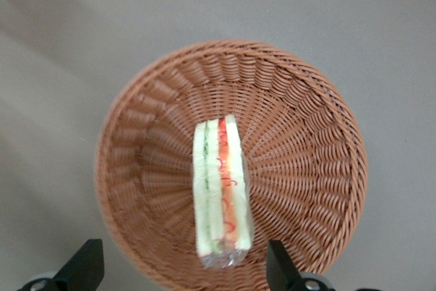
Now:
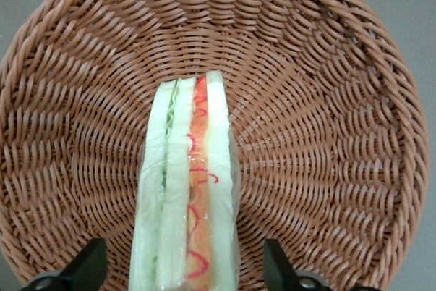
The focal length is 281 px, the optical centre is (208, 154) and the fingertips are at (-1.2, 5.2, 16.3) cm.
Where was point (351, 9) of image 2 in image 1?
[310, 74]
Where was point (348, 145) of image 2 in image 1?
[321, 151]
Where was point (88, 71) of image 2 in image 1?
[150, 119]
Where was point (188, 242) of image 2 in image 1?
[223, 217]
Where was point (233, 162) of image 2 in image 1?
[244, 172]
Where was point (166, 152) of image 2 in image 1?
[206, 170]
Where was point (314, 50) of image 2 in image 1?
[292, 94]
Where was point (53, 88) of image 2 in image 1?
[130, 133]
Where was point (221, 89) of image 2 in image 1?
[235, 127]
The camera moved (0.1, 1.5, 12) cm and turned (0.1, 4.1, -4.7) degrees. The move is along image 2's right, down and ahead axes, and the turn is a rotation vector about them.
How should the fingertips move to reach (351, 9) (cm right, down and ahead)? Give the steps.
Match in image 1: (310, 74)
Lens distortion: small
With the camera's turn undone = (310, 74) rotated by (-0.1, -4.1, 4.7) degrees = (294, 84)
Shift in y = 84 - 9 = 75 px
Pixels from centre = 84 - 154 = -70 px
Depth = (focal length * move down - pixels from centre * move ahead) / shift = (281 * 1.5 - (-70) * 12) / 75 = (421.5 - (-840)) / 75 = 1261.5 / 75 = 16.8 cm
Right of the camera ~ 8.7 cm
Down from the camera ~ -8.8 cm
From the fingertips = (right, down, depth) - fingertips = (8.7, -8.8, 16.8) - (-1.2, 5.2, 16.3) = (9.9, -14.0, 0.5) cm
If I closed now, would that point be between the fingertips? no
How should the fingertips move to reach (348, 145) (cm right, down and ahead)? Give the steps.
Match in image 1: (321, 151)
Lens distortion: small
With the camera's turn undone = (321, 151) rotated by (-0.1, -4.1, 4.7) degrees = (298, 160)
Shift in x = 298 - 348 = -50 px
Pixels from centre = 298 - 208 = 90 px
Depth = (focal length * move right - pixels from centre * move ahead) / shift = (281 * 0.1 - 90 * 12) / (-50) = (28.1 - 1080) / (-50) = -1051.9 / (-50) = 21.0 cm
Right of the camera = (x - centre x) * depth / focal length = (348 - 208) * 21.0 / 281 = 10.5 cm
Down from the camera = (y - centre y) * depth / focal length = (145 - 154) * 21.0 / 281 = -0.7 cm
From the fingertips = (right, down, depth) - fingertips = (10.5, -0.7, 21.0) - (-1.2, 5.2, 16.3) = (11.7, -5.9, 4.7) cm
If I closed now, would that point be between the fingertips? no
